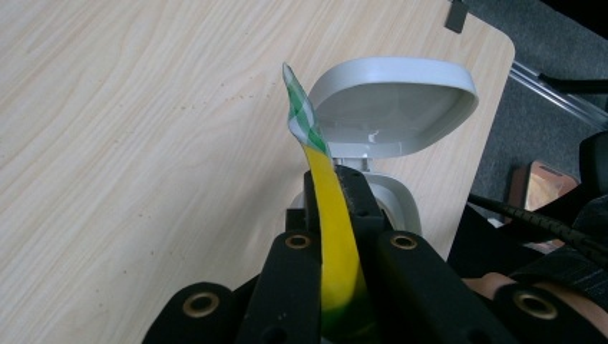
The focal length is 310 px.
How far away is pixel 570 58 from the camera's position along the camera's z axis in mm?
1304

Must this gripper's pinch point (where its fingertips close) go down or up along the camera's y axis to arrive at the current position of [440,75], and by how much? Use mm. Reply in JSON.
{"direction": "up", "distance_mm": 44}

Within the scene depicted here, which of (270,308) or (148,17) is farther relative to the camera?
(148,17)

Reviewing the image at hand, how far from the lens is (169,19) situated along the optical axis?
307 mm

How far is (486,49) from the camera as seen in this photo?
14.51 inches

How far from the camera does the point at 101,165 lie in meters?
0.259

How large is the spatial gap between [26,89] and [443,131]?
0.332m

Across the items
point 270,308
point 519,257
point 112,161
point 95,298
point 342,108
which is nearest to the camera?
point 270,308

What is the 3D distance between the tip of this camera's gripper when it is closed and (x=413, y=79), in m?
0.052

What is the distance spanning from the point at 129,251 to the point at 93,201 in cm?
5.1

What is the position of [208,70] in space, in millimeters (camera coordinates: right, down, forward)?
(-92, -98, 300)

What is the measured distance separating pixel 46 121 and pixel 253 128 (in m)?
0.173

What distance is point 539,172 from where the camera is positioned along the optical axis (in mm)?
1038

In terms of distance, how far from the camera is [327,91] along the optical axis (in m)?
0.121

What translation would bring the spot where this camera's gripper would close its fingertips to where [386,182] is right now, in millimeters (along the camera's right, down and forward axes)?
(41, -1, 78)

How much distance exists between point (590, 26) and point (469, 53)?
46.19 inches

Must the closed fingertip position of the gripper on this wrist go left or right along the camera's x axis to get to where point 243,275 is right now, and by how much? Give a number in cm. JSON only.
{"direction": "left", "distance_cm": 6.0}

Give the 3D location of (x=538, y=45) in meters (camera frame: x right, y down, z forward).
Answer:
(0.978, -0.531, 1.290)

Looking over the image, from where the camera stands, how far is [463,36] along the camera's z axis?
368mm

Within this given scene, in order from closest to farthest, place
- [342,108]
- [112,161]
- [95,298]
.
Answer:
[342,108] → [95,298] → [112,161]

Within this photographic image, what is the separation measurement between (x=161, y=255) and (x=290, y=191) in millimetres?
118

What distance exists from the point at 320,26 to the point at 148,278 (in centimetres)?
29.4

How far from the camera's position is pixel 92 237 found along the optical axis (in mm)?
244

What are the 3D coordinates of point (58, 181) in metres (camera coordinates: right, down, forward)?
(-0.200, 0.007, 0.250)

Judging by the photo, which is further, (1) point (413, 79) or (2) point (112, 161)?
(2) point (112, 161)

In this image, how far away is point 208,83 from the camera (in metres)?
0.296
